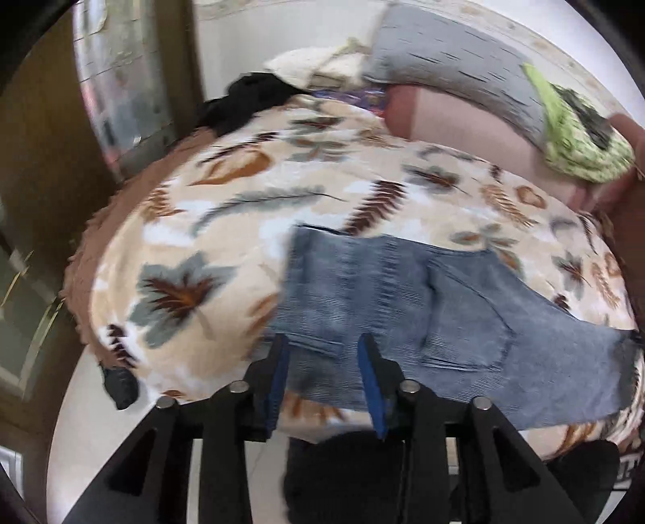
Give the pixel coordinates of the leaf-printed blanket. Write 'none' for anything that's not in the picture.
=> column 226, row 226
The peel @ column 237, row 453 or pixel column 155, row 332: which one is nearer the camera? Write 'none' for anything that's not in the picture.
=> none
